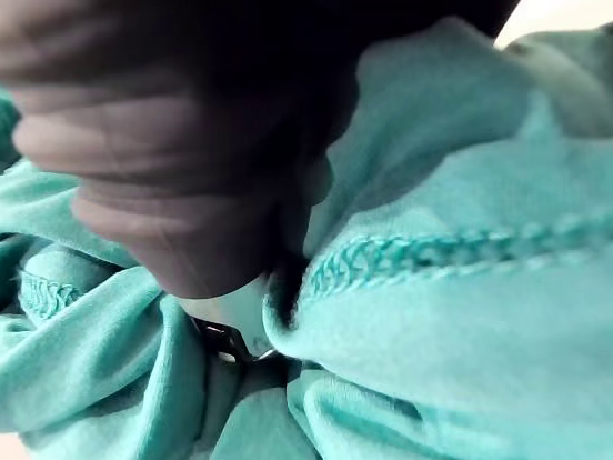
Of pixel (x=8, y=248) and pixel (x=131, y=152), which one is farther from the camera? pixel (x=8, y=248)
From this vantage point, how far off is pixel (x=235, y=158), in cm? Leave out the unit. 5.7
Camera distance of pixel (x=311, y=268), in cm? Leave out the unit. 6.7
